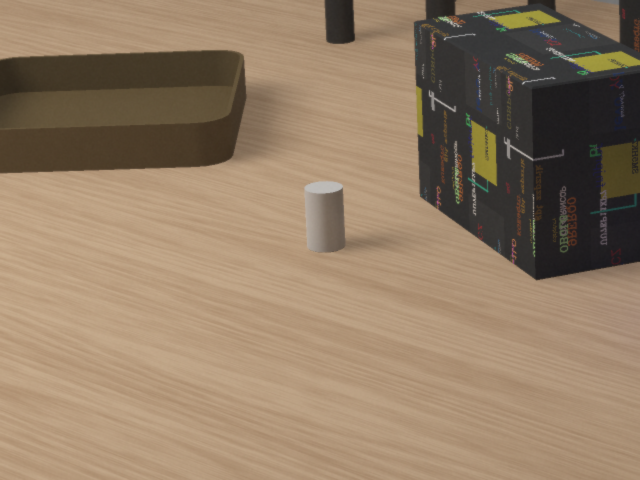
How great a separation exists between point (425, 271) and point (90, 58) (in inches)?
13.49

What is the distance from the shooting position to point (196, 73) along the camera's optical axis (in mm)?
1379

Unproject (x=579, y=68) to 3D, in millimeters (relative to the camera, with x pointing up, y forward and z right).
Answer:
(72, 1080, 109)

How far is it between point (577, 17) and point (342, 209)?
1.338 ft

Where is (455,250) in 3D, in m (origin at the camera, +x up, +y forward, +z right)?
(-0.005, 1.125, 0.059)

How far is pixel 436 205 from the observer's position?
3.862 feet

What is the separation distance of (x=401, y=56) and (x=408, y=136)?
0.498 ft

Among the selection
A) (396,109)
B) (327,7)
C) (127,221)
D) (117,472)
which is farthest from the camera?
(327,7)

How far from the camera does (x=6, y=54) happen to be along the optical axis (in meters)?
1.48

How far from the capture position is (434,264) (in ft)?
3.64

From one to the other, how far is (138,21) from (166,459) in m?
0.64

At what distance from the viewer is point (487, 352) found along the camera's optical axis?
1.01m

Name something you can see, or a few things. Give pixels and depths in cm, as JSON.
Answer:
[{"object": "cap", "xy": [324, 216], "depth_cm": 112.4}]

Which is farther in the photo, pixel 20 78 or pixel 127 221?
pixel 20 78

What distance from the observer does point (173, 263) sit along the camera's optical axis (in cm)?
112.6

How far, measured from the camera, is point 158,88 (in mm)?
1381

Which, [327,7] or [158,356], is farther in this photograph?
[327,7]

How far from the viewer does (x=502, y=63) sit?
1.09 meters
